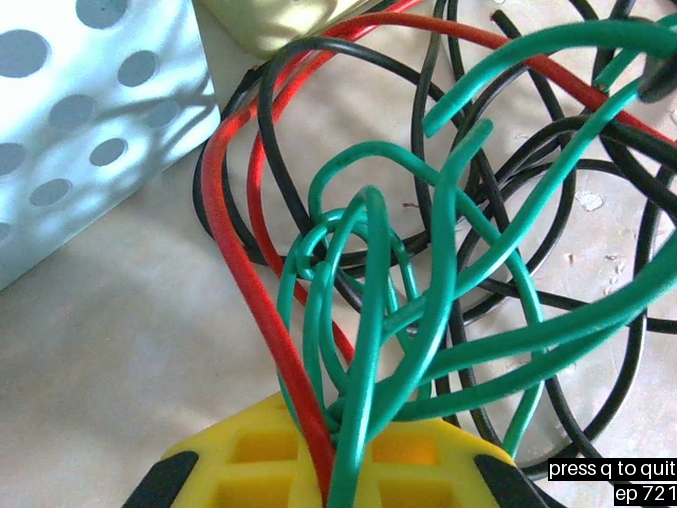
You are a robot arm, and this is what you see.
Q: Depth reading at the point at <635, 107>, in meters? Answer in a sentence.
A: From the viewpoint of this photo, the point at <635, 107> is 0.130m away.
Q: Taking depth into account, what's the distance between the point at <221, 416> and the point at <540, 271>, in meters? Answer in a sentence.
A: The point at <221, 416> and the point at <540, 271> sit about 0.092m from each other.
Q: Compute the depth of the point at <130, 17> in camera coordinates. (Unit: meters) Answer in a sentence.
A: From the viewpoint of this photo, the point at <130, 17> is 0.069m away.
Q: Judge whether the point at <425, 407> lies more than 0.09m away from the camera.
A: No
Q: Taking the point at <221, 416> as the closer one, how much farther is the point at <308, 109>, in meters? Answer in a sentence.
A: Relative to the point at <221, 416>, the point at <308, 109> is further back by 0.024m.
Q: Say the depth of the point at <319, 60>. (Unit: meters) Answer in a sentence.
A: The camera is separated from the point at <319, 60> by 0.124m.
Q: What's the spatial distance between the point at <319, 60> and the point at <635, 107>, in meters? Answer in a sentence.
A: The direct distance between the point at <319, 60> and the point at <635, 107> works out to 0.100m.
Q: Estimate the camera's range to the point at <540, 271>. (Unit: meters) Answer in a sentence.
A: Seen from the camera, the point at <540, 271> lies at a depth of 0.114m.
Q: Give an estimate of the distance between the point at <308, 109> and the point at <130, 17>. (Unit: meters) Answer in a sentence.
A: As the crow flies, the point at <308, 109> to the point at <130, 17> is 0.061m.
